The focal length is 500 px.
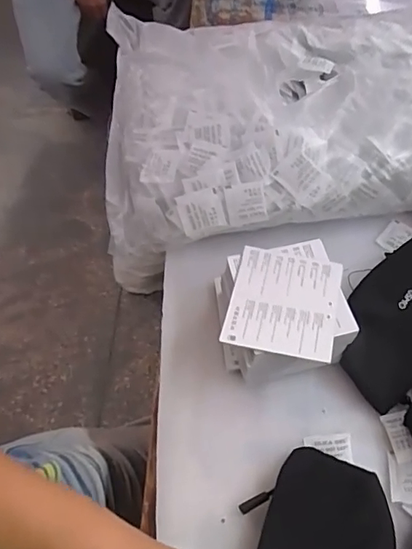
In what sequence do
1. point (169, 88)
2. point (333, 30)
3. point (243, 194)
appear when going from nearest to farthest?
point (243, 194) → point (169, 88) → point (333, 30)

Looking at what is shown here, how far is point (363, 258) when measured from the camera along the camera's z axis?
529 mm

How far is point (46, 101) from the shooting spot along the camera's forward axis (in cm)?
184.6

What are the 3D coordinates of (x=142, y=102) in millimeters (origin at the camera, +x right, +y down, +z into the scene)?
(-72, -199, 588)

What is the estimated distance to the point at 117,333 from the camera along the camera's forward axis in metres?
1.383

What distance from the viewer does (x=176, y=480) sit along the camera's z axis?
1.345ft

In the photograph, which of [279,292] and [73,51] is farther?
[73,51]

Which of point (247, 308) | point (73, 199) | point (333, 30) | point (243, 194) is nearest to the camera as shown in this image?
point (247, 308)

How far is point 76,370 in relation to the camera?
51.97 inches

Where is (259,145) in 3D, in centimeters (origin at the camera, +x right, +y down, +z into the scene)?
(5.5, -13.1, 50.3)

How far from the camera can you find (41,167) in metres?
1.846

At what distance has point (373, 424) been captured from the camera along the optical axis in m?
0.422

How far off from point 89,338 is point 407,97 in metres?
1.056

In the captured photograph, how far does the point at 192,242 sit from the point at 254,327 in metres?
0.157

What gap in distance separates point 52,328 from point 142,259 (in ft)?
0.996

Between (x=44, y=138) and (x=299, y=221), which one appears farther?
(x=44, y=138)

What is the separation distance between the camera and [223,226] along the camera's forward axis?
510 millimetres

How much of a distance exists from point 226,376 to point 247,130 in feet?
0.820

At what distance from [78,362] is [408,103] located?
3.467 ft

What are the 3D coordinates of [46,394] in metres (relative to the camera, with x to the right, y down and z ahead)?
(-0.388, 0.298, 1.296)

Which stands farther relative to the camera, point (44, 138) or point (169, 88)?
point (44, 138)

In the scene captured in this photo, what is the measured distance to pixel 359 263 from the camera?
1.725 feet

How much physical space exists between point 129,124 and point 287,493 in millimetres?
427
